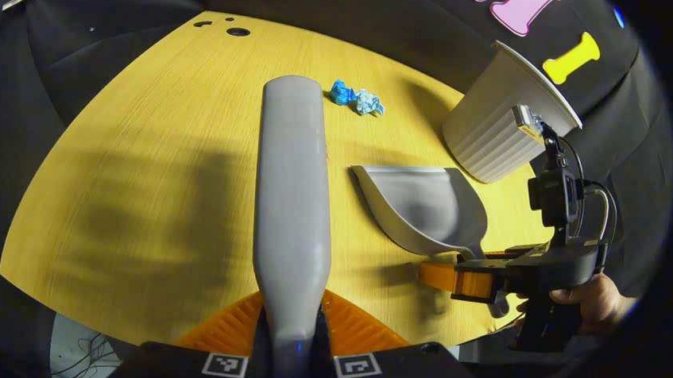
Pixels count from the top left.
nearer the camera? pixel 358,50 or pixel 131,325
Answer:
pixel 131,325
nearer the camera? pixel 222,28 or pixel 392,210
Answer:
pixel 392,210
nearer the camera? pixel 353,5 or pixel 249,300
Answer:
pixel 249,300
How far away does pixel 240,336 sit from the point where this was shot? A rough figure will do. Don't use digits.
Answer:
eighty-eight millimetres
Quick check: how far is pixel 392,210 from pixel 358,50? A rough figure will do. Don't use digits.
Answer:
five hundred fifty millimetres
Estimate how far pixel 131,325 lies from pixel 353,5 in the physical scene. A rough figure will do. Don't use digits.
Answer:
seven hundred fifty-six millimetres
How far does pixel 222,28 sit from pixel 240,336? A rough figure will do. Don't use digits.
Answer:
six hundred thirty-two millimetres
